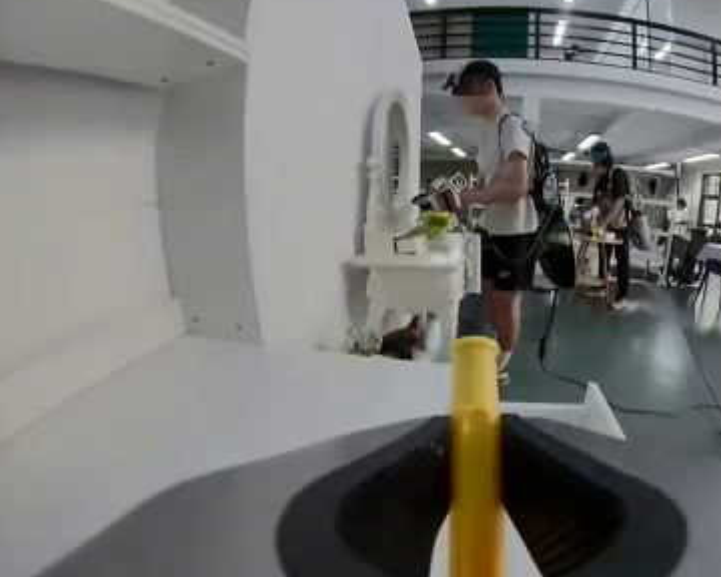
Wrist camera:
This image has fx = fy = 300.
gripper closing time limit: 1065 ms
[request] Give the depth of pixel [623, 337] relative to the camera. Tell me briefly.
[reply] Around 179 centimeters.
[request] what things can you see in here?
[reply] a white shelf, a white vanity with an oval mirror, a held object with a yellow part, cables on the floor, a railing and a few people with backpacks.
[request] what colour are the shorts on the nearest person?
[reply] they're black.
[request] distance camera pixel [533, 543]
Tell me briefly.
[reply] Around 8 centimeters.
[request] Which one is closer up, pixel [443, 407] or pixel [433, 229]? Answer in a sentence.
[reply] Pretty sure it's pixel [443, 407].
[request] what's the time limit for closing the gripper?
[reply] 1065 ms
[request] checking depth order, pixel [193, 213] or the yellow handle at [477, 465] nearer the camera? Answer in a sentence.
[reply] It looks like the yellow handle at [477, 465] is nearer.
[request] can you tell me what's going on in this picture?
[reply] a gripper is holding something yellow over a white surface, while people wearing backpacks and headgear work at furniture in a big indoor room with a balcony.
